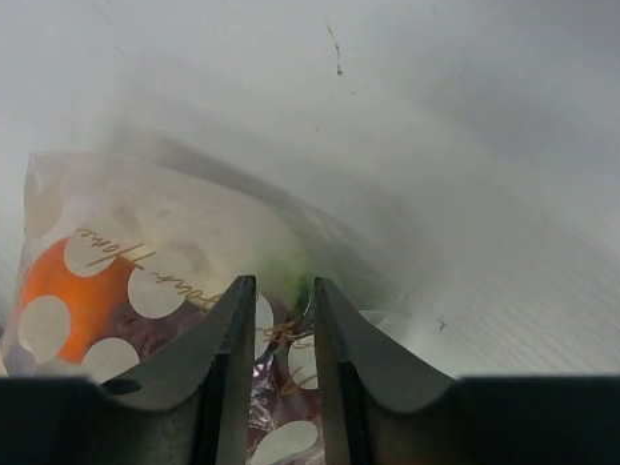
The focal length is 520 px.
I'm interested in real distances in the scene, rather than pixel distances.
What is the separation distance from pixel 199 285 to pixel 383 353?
0.144 meters

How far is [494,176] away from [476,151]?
12 mm

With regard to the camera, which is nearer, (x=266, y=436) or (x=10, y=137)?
(x=266, y=436)

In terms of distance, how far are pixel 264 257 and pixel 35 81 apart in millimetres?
258

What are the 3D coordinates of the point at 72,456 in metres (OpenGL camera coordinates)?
(-0.018, -0.017, -0.039)

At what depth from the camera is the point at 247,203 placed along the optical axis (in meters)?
0.251

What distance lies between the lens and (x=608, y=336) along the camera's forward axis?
0.639 ft

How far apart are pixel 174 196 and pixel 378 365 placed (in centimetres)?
17.9

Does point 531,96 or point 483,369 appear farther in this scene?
point 483,369

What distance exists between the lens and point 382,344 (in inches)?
3.78

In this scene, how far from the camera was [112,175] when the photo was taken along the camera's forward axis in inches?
9.98

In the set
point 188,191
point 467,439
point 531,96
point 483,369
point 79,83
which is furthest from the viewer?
point 79,83

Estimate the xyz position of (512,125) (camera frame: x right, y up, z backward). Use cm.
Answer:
(7.7, 4.1, -20.0)

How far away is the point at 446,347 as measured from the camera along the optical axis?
231mm

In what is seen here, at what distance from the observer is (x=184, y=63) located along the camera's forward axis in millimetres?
285

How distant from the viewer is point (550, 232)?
0.199 metres

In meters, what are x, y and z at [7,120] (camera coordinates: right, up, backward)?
(-0.238, 0.088, -0.397)

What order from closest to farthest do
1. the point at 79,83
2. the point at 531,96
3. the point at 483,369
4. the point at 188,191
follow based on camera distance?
1. the point at 531,96
2. the point at 483,369
3. the point at 188,191
4. the point at 79,83

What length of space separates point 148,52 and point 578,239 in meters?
0.244

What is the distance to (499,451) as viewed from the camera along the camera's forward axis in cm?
3.6

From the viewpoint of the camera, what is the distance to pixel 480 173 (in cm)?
21.0

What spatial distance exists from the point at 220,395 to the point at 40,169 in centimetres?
22.4

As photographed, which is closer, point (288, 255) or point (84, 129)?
point (288, 255)
